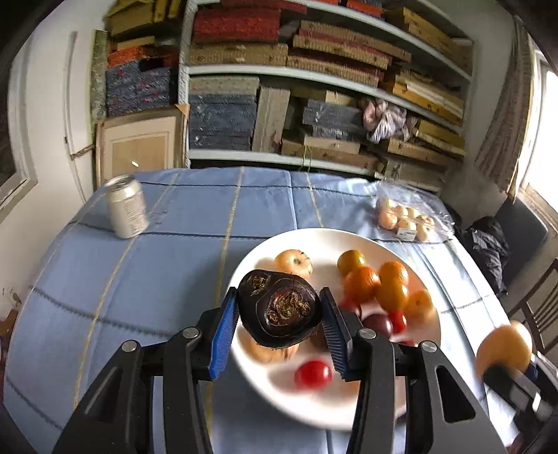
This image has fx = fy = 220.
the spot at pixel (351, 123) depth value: 1090 millimetres
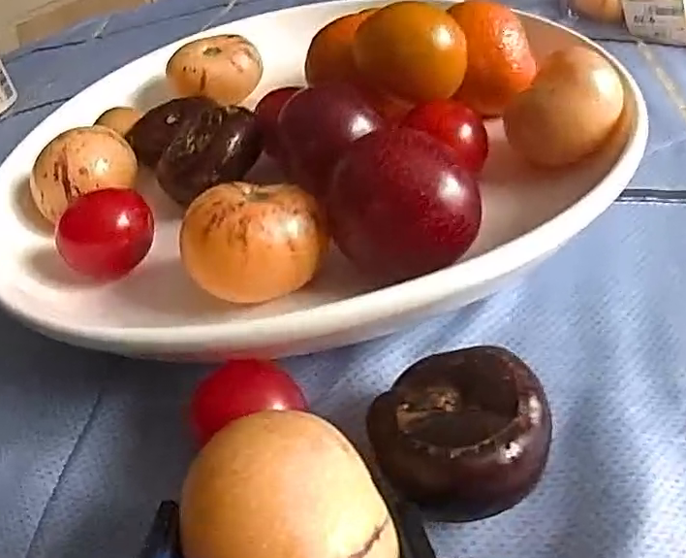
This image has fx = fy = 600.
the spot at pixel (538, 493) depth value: 124 millimetres
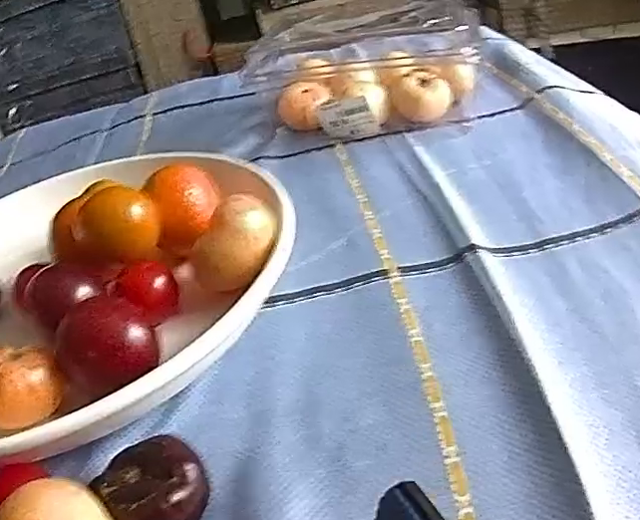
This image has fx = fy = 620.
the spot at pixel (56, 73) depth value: 1292 millimetres
